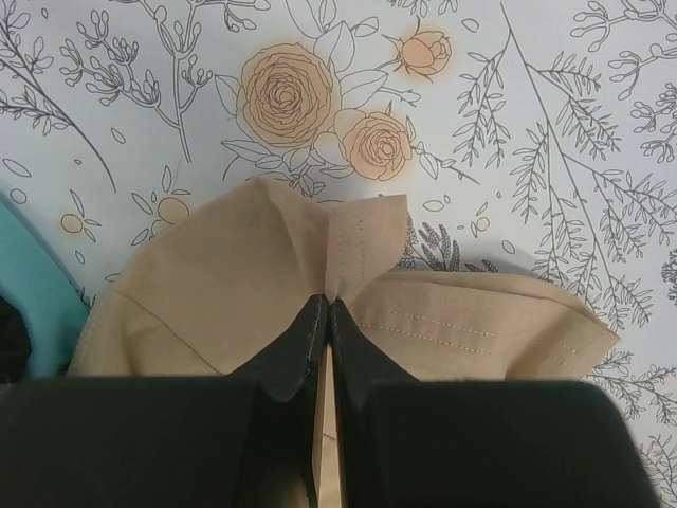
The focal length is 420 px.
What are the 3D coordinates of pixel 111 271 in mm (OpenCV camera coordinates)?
(-93, 6, 176)

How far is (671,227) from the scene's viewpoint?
18.3 cm

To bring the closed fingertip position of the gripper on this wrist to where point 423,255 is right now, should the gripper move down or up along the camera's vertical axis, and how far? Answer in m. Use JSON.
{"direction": "up", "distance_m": 0.019}

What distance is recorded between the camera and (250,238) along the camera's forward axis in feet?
0.551

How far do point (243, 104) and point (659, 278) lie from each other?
20.1 centimetres

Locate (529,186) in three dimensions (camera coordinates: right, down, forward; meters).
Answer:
(0.085, -0.030, 0.175)

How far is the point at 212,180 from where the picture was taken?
0.553 feet

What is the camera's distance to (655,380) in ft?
0.669

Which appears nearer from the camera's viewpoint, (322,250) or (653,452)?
(322,250)

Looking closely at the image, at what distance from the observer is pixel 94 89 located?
0.517 ft

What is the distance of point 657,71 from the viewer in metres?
0.165

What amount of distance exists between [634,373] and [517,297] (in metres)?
0.084

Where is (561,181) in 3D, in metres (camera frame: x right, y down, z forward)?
(0.098, -0.033, 0.175)

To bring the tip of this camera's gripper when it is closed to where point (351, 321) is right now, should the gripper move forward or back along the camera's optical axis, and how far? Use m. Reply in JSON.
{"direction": "back", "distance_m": 0.031}

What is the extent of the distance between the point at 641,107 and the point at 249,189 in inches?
6.48

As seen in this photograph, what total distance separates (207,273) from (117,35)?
9.6cm

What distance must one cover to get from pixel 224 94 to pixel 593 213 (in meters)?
0.163

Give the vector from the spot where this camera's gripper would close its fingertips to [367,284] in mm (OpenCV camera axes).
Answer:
(16, -8, 8)

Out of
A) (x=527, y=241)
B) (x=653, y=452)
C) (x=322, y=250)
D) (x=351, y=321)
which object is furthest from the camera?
(x=653, y=452)

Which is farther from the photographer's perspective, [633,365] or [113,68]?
[633,365]

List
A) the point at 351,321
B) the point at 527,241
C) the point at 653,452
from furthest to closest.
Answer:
1. the point at 653,452
2. the point at 527,241
3. the point at 351,321

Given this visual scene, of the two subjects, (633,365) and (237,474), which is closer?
(237,474)

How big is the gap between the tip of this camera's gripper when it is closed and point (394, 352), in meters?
0.046

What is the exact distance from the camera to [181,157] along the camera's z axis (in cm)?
16.5

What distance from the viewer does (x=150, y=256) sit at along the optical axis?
16.9 cm

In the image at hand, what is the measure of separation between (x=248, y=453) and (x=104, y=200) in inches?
6.47

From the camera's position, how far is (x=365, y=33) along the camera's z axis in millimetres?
157
